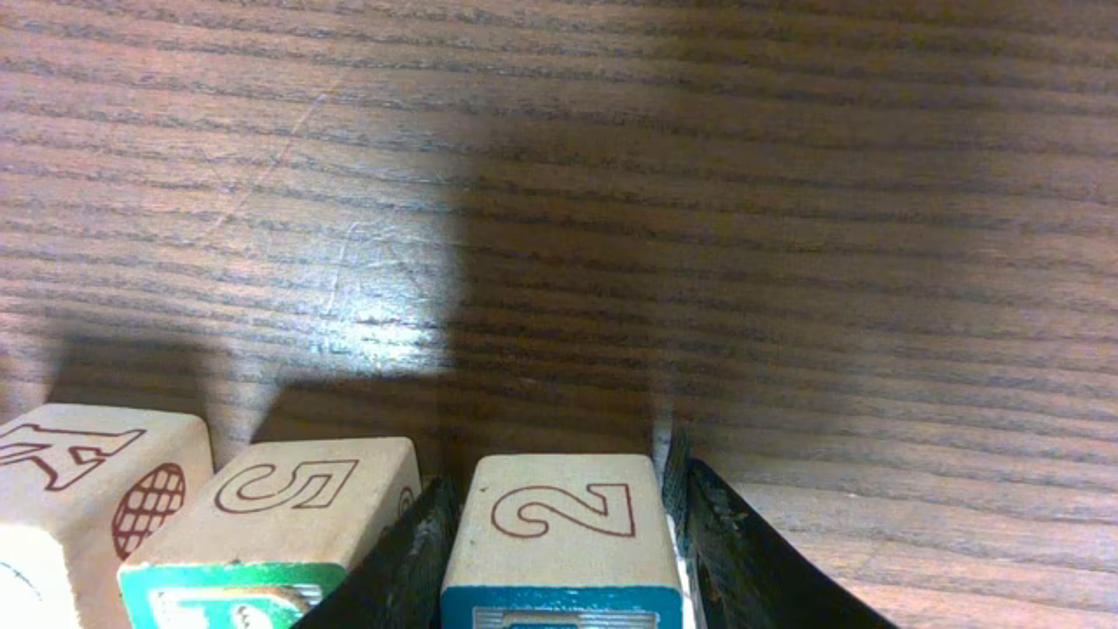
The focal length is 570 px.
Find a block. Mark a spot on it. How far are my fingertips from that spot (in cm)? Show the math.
Where the fingertips would meet: pixel (551, 520), depth ~ 9.5 cm
Block: pixel (561, 558), depth ~ 7.2 cm
Forward = object depth - fingertip depth = 7.2 - 9.5 = -2.3 cm
Right of the fingertips ~ 0.1 cm
Down from the fingertips ~ -0.3 cm
Distance = sqrt(forward**2 + right**2 + down**2) = sqrt((-2.3)**2 + 0.1**2 + (-0.3)**2) = 2.3 cm
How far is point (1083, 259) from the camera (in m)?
0.084
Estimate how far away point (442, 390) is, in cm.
9.4
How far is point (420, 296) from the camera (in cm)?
9.0
